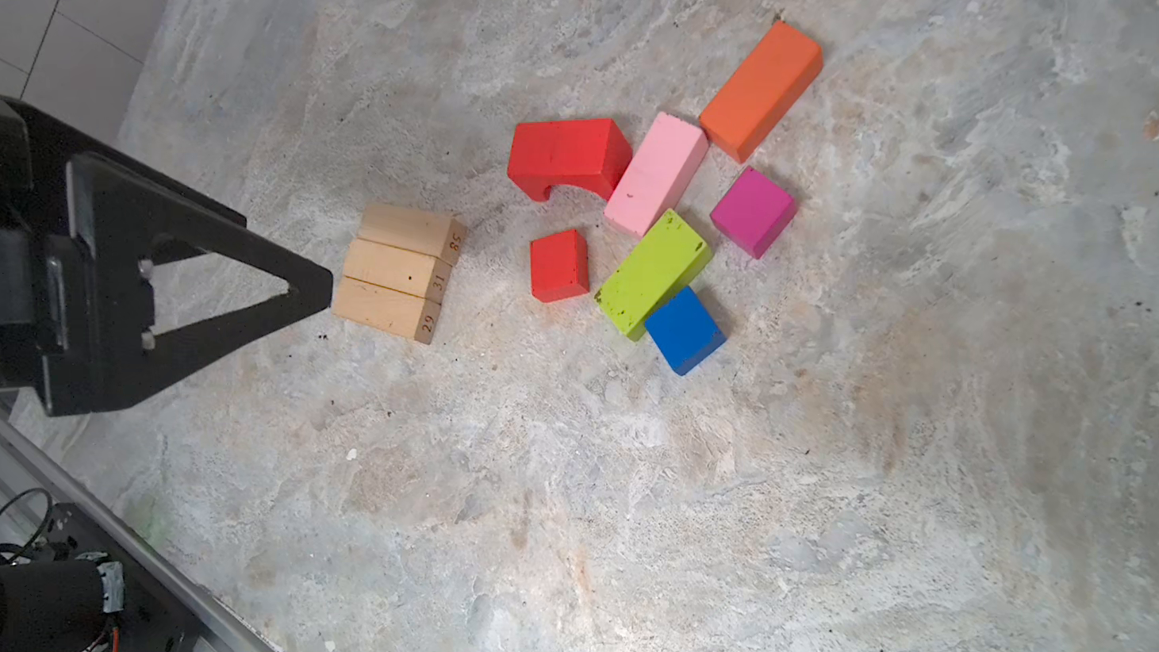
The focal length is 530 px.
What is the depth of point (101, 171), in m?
0.16
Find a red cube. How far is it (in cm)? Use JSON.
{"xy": [561, 274], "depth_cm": 29.8}
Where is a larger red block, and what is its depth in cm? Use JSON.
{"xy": [561, 152], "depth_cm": 29.2}
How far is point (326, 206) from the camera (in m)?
0.39
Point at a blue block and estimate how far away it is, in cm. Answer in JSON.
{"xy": [682, 327], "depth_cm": 26.7}
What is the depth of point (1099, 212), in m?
0.23
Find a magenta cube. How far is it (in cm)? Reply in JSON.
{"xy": [751, 215], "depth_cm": 26.3}
